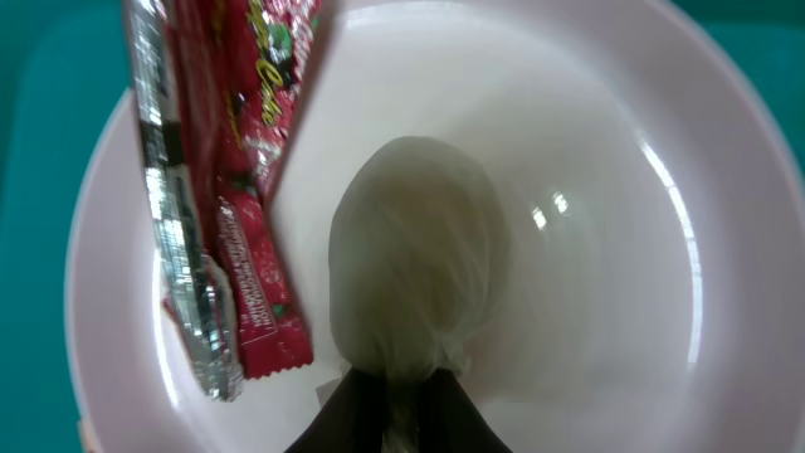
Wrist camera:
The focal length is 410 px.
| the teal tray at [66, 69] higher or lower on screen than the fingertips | higher |
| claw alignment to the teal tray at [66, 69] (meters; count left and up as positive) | (+0.12, +0.06) |
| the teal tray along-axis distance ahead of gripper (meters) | 0.08 |
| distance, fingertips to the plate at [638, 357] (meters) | 0.06 |
